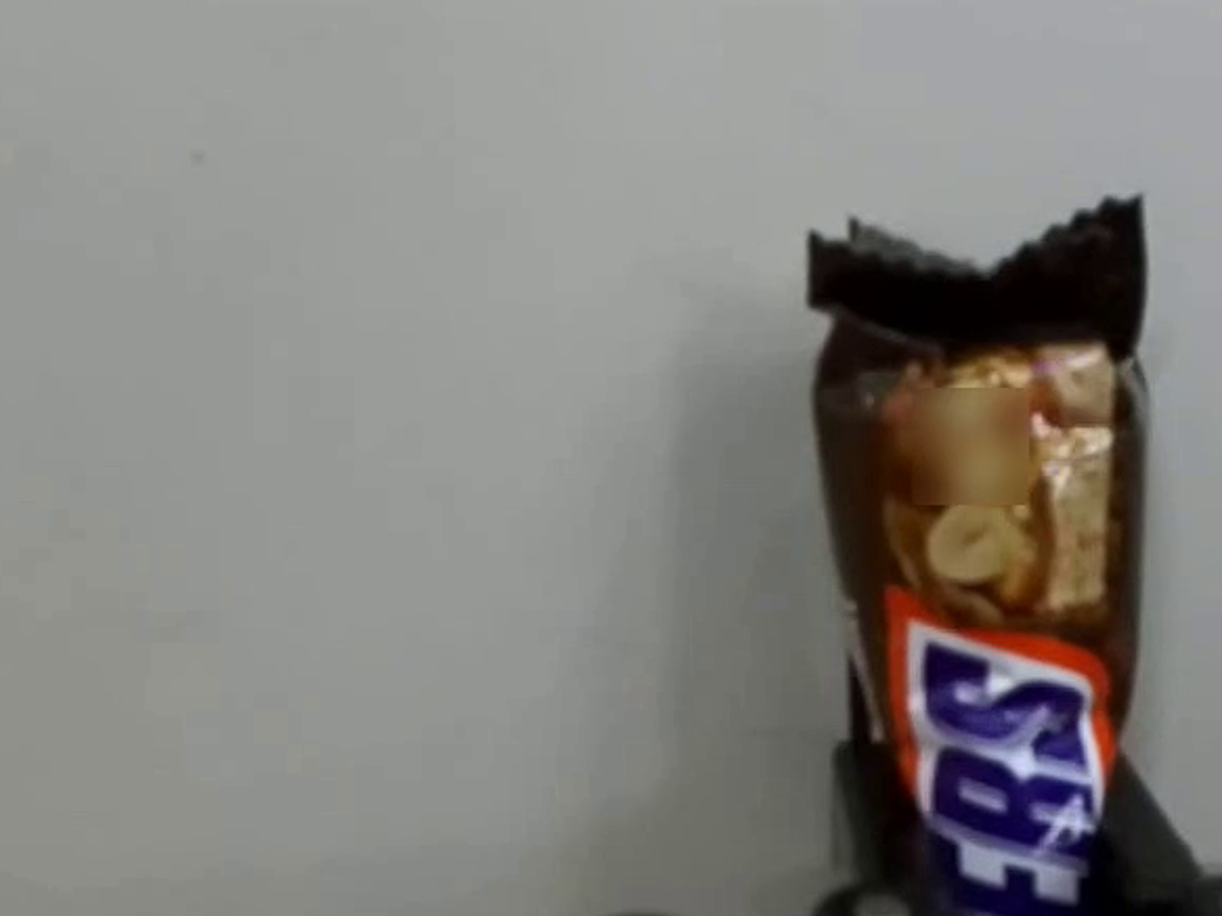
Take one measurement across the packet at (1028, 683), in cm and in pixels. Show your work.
Physical span ≈ 2.6 cm
Edges: (858, 683), (1130, 683)
Span in pixels = 1130 − 858 = 272 px
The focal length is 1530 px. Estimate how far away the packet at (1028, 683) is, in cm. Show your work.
Distance = focal length × physical span / span in pixels = 1530 × 2.6 / 272 = 14.6 cm
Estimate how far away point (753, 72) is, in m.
0.156
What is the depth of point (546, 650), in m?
0.167
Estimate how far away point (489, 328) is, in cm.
16.0
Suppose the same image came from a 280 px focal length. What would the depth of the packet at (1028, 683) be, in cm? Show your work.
Distance = focal length × physical span / span in pixels = 280 × 2.6 / 272 = 2.7 cm
